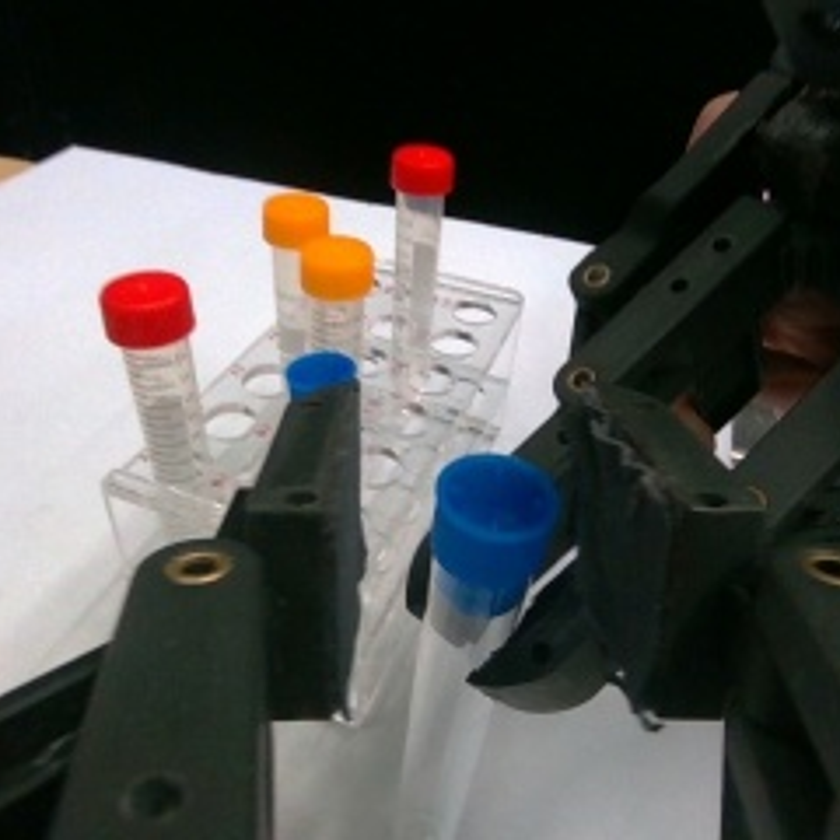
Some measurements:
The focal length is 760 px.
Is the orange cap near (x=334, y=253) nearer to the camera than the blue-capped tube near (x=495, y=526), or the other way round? the blue-capped tube
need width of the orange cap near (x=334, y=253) 1.9 cm
